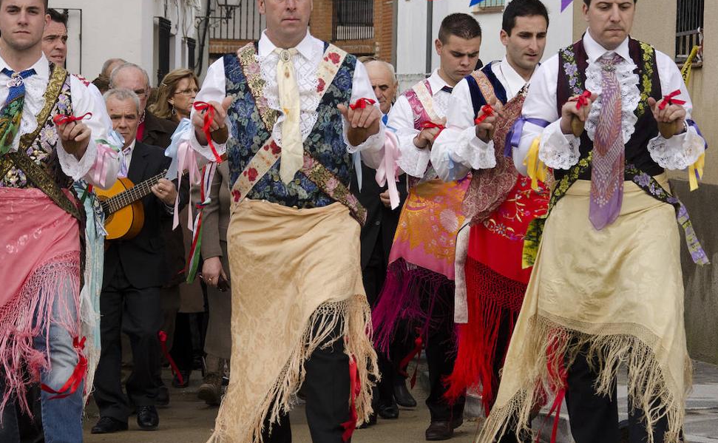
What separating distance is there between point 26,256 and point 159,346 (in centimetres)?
289

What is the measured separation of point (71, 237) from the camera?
5.94m

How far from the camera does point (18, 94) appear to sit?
5838 mm

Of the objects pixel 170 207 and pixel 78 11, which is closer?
pixel 170 207

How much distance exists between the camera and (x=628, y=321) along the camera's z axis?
5583 mm

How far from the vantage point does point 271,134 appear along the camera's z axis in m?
5.83

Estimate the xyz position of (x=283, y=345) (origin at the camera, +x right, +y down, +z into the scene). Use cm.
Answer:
(-29, 48, 575)

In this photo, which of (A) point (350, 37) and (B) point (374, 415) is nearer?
(B) point (374, 415)

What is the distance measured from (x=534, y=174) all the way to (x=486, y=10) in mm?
22705

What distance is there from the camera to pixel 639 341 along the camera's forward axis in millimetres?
5553

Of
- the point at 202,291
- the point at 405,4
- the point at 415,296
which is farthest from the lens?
the point at 405,4

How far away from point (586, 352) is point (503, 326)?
1.33 meters

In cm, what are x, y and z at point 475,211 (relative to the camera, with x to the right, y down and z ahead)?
(55, -5, 700)

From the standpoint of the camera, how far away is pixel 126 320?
8506mm

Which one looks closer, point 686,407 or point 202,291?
point 686,407

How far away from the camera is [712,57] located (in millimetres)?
10880

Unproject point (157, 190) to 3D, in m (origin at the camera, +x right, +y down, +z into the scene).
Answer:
(-1.13, -0.17, 8.26)

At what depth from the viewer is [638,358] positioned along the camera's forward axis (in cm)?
555

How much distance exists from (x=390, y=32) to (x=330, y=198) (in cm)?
3202

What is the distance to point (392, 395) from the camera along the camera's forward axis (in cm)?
884

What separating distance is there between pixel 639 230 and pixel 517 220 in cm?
129

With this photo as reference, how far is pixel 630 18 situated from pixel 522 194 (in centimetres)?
127

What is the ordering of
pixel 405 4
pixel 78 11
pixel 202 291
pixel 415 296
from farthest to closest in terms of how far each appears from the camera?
pixel 405 4
pixel 78 11
pixel 202 291
pixel 415 296
